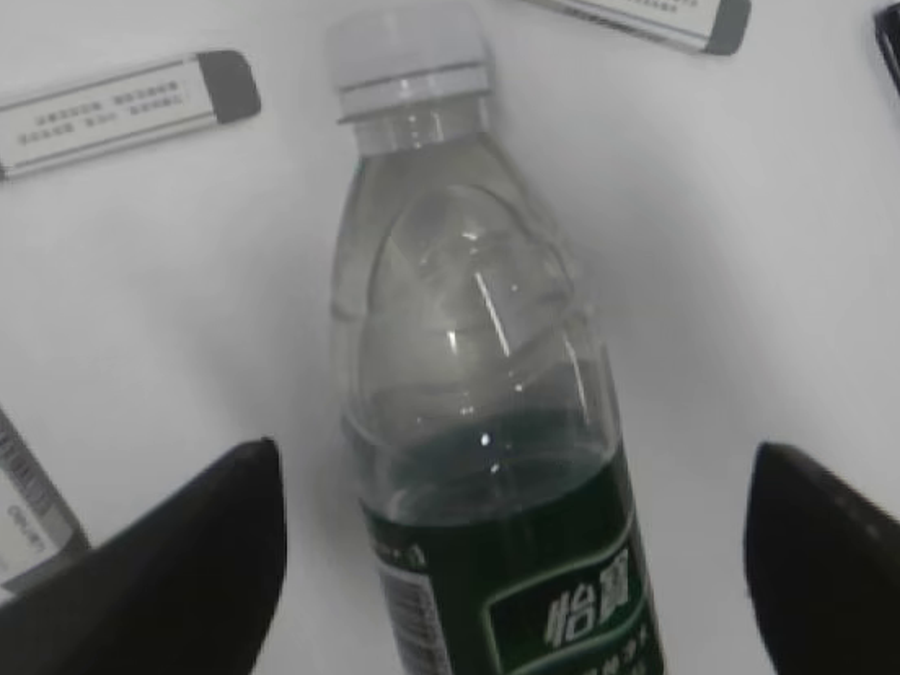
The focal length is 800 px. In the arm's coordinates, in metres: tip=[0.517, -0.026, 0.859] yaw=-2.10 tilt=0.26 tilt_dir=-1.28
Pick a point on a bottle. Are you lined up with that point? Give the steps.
Bottle: pixel (480, 411)
Where the gripper would land: (480, 440)
Error right in the picture ≈ 0.001 m
Error up in the picture ≈ 0.005 m
Picture right, in the arm's axes = (cos(yaw), sin(yaw)) = (cos(-2.10), sin(-2.10)) = (-0.505, -0.863)
Picture up, in the arm's axes = (-sin(yaw), cos(yaw)) = (0.863, -0.505)
Move = error right · picture right + error up · picture up = 0.001 · (-0.505, -0.863) + 0.005 · (0.863, -0.505) = (0.004, -0.003) m
Goal = tip + move = (0.517, -0.026) + (0.004, -0.003) = (0.521, -0.029) m
Length of the move = √(0.004² + (-0.003)²) = 0.005 m
Lined up (within 0.02 m)? 0.005 < 0.02, so yes
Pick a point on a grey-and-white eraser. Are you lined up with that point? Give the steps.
Grey-and-white eraser: pixel (59, 126)
Where the gripper would land: (480, 440)
Error right in the picture ≈ -0.082 m
Error up in the picture ≈ 0.057 m
Picture right, in the arm's axes = (cos(yaw), sin(yaw)) = (cos(-2.10), sin(-2.10)) = (-0.505, -0.863)
Picture up, in the arm's axes = (-sin(yaw), cos(yaw)) = (0.863, -0.505)
Move = error right · picture right + error up · picture up = -0.082 · (-0.505, -0.863) + 0.057 · (0.863, -0.505) = (0.091, 0.042) m
Goal = tip + move = (0.517, -0.026) + (0.091, 0.042) = (0.608, 0.016) m
Length of the move = √(0.091² + 0.042²) = 0.100 m
Lined up (within 0.02 m)? 0.100 ≥ 0.02, so no
